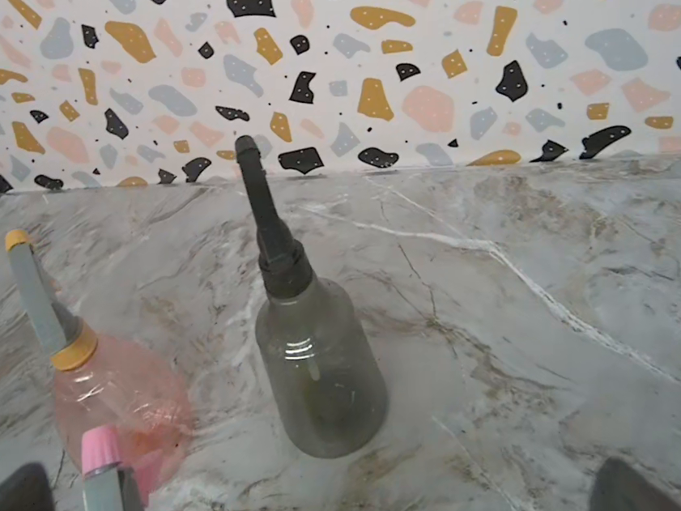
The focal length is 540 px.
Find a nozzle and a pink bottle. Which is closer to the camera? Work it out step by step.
Nozzle: at (283, 261), depth: about 32.1 cm
Pink bottle: at (121, 387), depth: about 37.9 cm
Compare the depths: 32.1 < 37.9
Closer to the camera: nozzle
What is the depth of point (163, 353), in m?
0.513
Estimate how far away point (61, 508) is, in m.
0.419
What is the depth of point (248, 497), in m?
0.393
